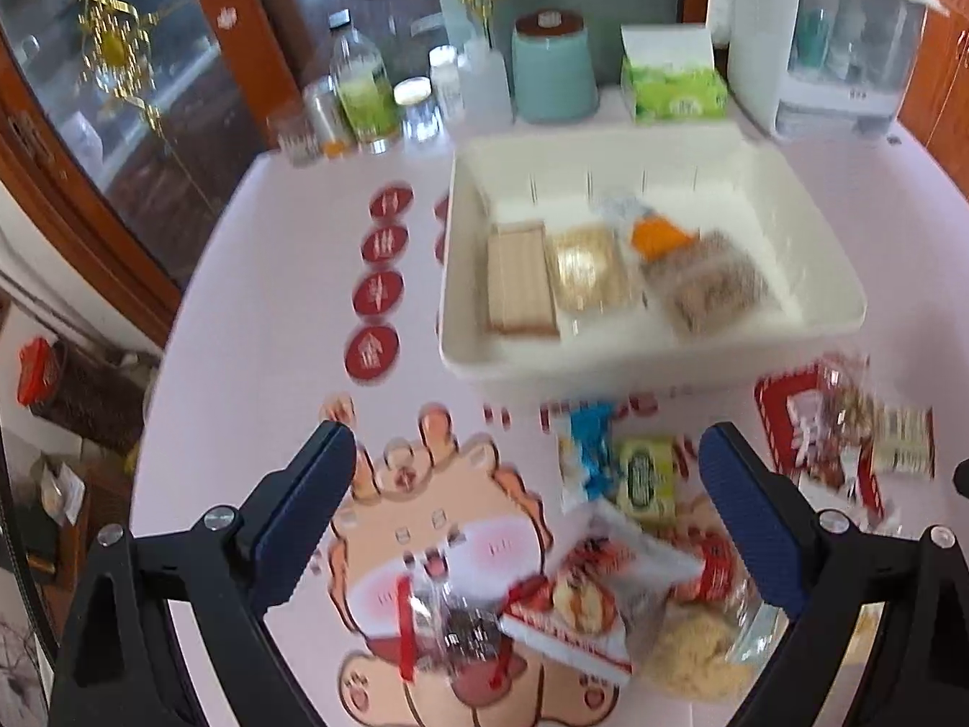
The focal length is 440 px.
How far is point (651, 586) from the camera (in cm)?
21.6
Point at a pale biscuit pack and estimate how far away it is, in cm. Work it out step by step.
Position in the image: (587, 271)
Edge pixels: (551, 276), (623, 262)
Size in pixels = √((623 - 551)² + (276 - 262)²) = 73 px
Actual size ≈ 6.4 cm
Depth = focal length · actual size / size in pixels = 440 · 6.4 / 73 = 38.6 cm
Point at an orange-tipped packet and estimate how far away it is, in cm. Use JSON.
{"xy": [659, 235], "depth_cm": 37.0}
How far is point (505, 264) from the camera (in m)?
0.408
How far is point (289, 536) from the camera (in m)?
0.070
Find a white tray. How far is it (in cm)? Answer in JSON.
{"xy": [821, 289], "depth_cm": 31.4}
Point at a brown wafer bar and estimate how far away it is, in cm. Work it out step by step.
Position in the image: (522, 282)
Edge pixels: (487, 284), (550, 279)
Size in pixels = √((550 - 487)² + (284 - 279)²) = 63 px
Actual size ≈ 5.6 cm
Depth = focal length · actual size / size in pixels = 440 · 5.6 / 63 = 39.1 cm
